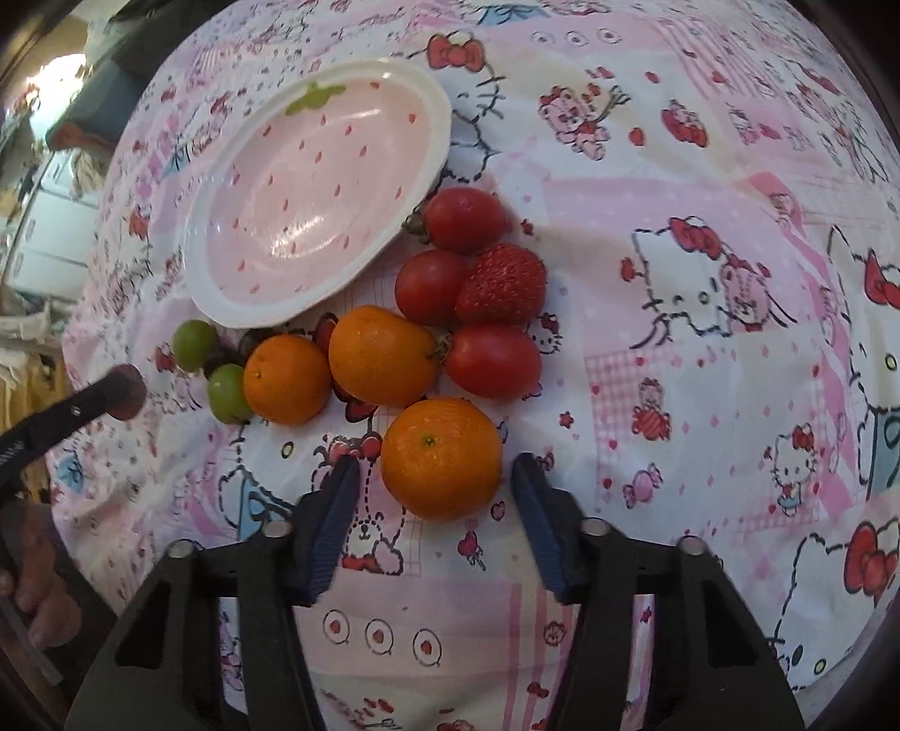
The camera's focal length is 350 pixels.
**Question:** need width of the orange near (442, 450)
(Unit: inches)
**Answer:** 1.6 inches

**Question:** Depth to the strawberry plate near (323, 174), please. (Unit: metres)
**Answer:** 0.187 metres

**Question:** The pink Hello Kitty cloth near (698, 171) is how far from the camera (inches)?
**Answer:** 4.2 inches

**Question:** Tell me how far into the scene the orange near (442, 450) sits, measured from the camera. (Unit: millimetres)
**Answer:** 105 millimetres

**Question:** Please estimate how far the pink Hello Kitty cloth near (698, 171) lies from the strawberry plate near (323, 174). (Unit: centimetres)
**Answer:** 21.4 centimetres

